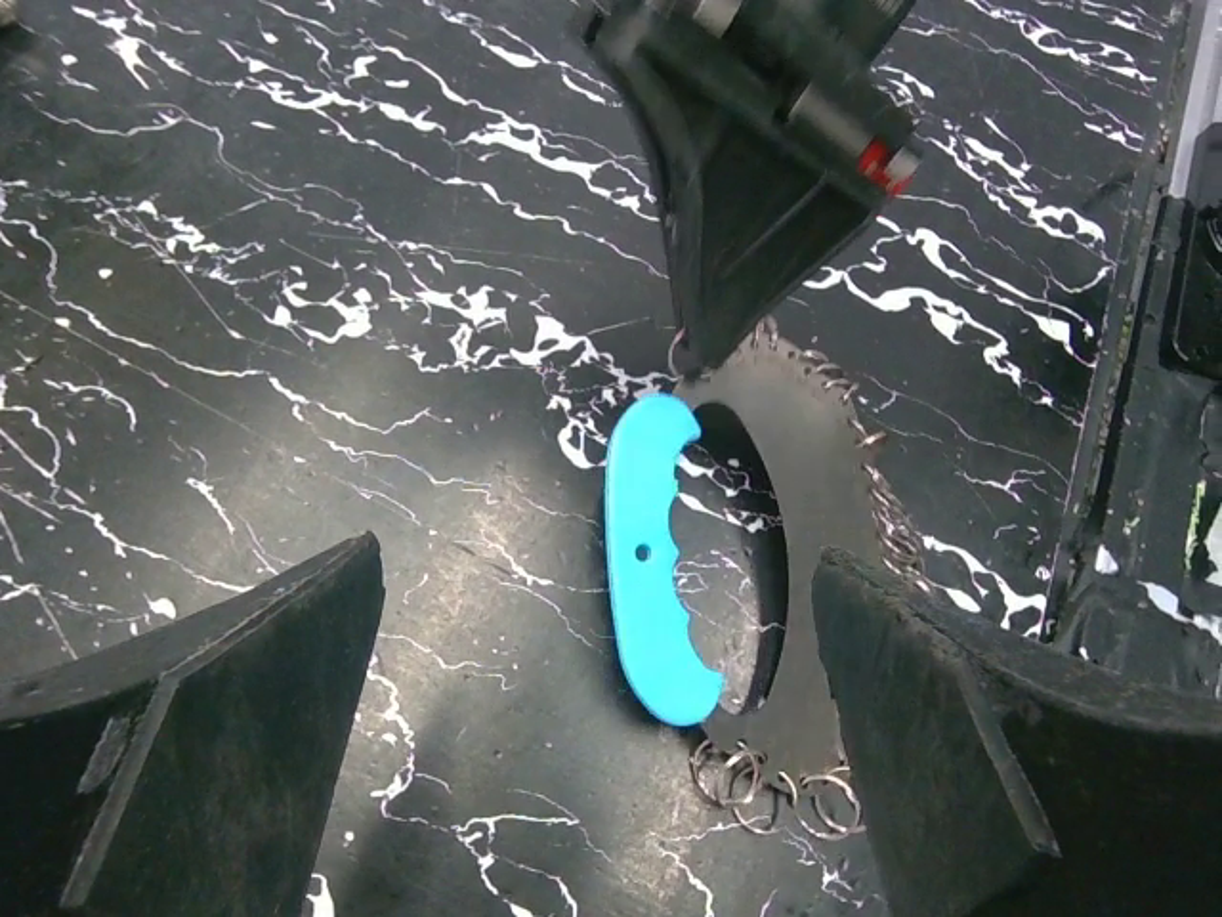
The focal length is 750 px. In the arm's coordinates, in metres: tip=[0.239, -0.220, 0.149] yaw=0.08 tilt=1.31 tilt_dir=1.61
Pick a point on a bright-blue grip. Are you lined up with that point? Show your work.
Bright-blue grip: at (673, 682)
Where the gripper would land if lowered vertically: (526, 673)
Error right in the image ≈ 0.049 m
Error up in the image ≈ -0.005 m
Image right, in the arm's axes = (cos(yaw), sin(yaw)) = (cos(0.08), sin(0.08)) = (0.997, 0.080)
Image up, in the arm's axes = (-sin(yaw), cos(yaw)) = (-0.080, 0.997)
Move = error right × image right + error up × image up = 0.049 × (0.997, 0.080) + (-0.005) × (-0.080, 0.997) = (0.049, -0.001) m
New position = tip + move = (0.239, -0.220) + (0.049, -0.001) = (0.288, -0.221) m
Distance to move = √(0.049² + (-0.001)²) = 0.049 m
Lined up (within 0.02 m)? 0.049 ≥ 0.02, so no
